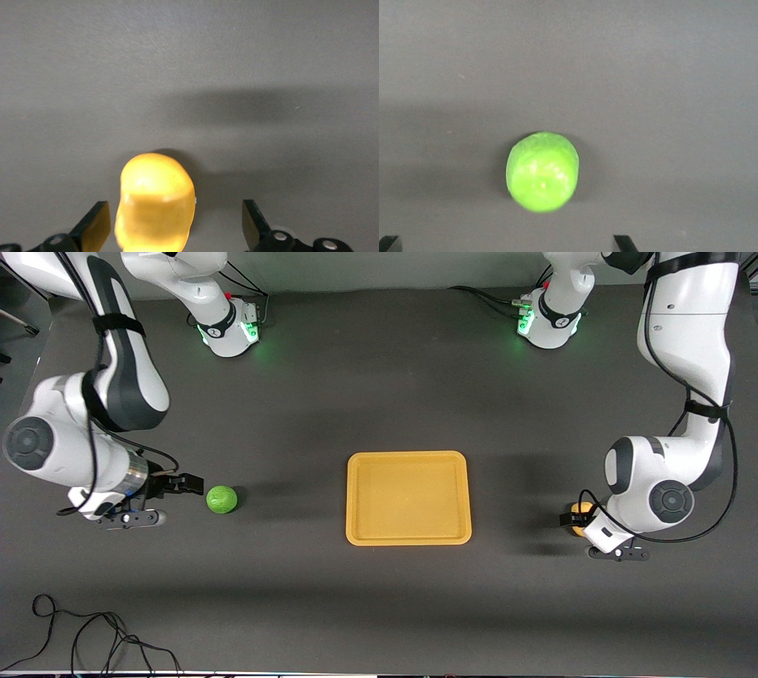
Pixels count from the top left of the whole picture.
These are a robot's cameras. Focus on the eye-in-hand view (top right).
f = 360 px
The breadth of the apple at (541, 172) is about 2.7 in.
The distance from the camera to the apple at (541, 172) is 12.6 in.
